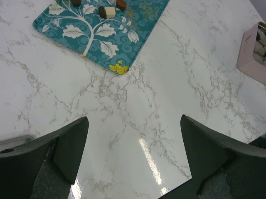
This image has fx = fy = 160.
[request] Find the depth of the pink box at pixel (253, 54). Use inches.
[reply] 20.5 in
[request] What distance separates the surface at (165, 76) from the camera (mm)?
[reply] 452 mm
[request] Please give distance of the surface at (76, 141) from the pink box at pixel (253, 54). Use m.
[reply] 0.612 m
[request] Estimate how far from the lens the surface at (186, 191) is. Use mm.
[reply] 370 mm
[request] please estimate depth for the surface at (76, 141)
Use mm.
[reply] 119 mm
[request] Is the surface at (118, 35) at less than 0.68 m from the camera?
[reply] yes
